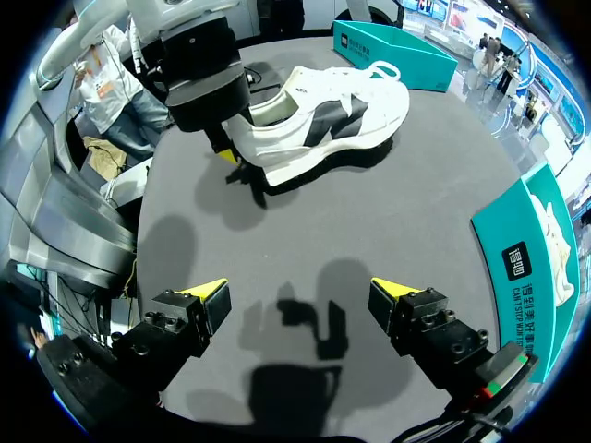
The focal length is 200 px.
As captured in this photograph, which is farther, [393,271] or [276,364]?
[393,271]

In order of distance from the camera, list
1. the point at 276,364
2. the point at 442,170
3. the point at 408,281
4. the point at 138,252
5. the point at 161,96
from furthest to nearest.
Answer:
the point at 161,96 > the point at 442,170 > the point at 138,252 > the point at 408,281 > the point at 276,364

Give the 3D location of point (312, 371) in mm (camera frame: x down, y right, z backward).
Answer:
(201, 16, -188)

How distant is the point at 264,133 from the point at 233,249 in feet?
0.541

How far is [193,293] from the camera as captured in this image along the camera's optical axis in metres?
0.080

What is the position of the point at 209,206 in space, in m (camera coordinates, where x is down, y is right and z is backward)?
(-0.011, -0.149, -0.300)

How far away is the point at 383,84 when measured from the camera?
0.256 metres

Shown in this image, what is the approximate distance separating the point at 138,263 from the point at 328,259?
334 mm

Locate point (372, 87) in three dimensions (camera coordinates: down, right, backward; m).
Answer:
(-0.203, 0.118, -0.254)

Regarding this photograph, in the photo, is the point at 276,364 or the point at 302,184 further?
the point at 302,184

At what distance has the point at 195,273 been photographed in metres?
0.253

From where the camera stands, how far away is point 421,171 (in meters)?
0.304

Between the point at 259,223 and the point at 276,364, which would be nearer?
the point at 276,364

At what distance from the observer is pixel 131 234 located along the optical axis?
1.669ft

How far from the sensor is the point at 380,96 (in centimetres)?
25.3

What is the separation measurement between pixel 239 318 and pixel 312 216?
17.6 cm

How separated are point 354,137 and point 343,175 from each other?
2.59 inches

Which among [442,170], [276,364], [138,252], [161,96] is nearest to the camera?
[276,364]

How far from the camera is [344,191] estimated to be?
0.295m

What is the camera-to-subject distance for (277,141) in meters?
0.239

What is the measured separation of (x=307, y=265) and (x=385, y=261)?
108 mm

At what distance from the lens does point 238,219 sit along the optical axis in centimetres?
28.7

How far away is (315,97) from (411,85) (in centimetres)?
41.7
